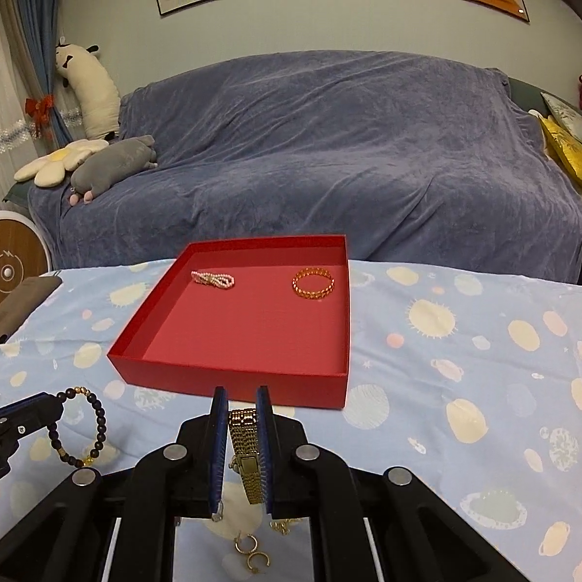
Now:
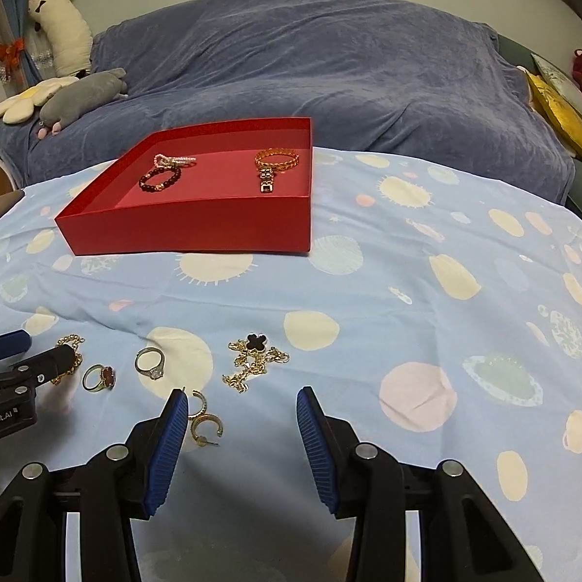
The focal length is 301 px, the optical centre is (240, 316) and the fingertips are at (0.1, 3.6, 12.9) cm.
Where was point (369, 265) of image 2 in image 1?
[394, 416]
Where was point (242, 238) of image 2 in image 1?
[285, 397]
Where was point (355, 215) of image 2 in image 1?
[386, 358]
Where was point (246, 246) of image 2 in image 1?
[288, 402]
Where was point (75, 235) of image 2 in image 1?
[126, 368]
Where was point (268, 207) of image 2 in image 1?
[309, 379]
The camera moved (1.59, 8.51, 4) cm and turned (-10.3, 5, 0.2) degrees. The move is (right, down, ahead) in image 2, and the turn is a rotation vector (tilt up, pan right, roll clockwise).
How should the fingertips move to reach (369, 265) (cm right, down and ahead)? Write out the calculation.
In image 1: (394, 416)
Lens distortion: too large to triangulate
Estimated depth ≈ 21.7 cm
Right of the camera ≈ 10.0 cm
Down from the camera ≈ -4.0 cm
From the fingertips = (right, down, depth) - fingertips = (10.0, -4.0, 21.7) - (0.1, 3.6, 12.9) = (9.9, -7.6, 8.8) cm
Would the fingertips close on that exact spot? no
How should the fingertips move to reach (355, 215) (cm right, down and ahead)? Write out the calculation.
In image 1: (386, 358)
Lens distortion: too large to triangulate
Estimated depth ≈ 25.8 cm
Right of the camera ≈ 10.9 cm
Down from the camera ≈ -9.5 cm
From the fingertips = (right, down, depth) - fingertips = (10.9, -9.5, 25.8) - (0.1, 3.6, 12.9) = (10.8, -13.1, 12.9) cm
Would the fingertips close on that exact spot? no
